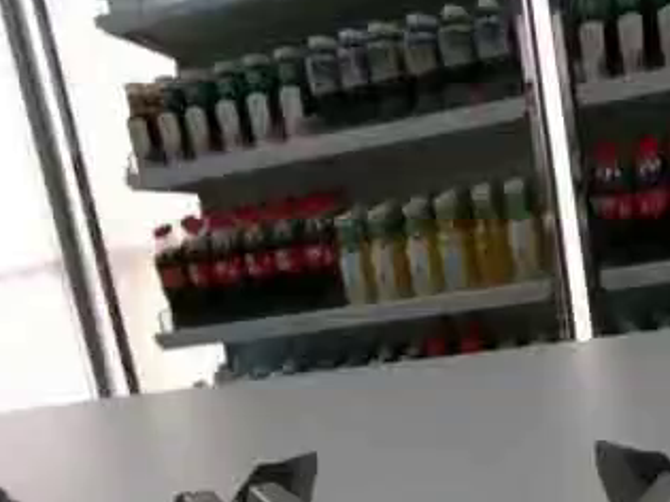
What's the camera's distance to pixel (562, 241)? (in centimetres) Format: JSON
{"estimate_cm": 122.6}
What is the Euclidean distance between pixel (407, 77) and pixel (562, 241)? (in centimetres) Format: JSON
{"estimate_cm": 48.9}
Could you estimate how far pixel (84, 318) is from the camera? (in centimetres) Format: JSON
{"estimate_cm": 246.3}
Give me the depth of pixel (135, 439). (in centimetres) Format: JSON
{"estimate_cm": 62.4}
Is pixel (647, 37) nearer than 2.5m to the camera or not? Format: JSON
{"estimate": true}
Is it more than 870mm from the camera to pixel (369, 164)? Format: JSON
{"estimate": true}
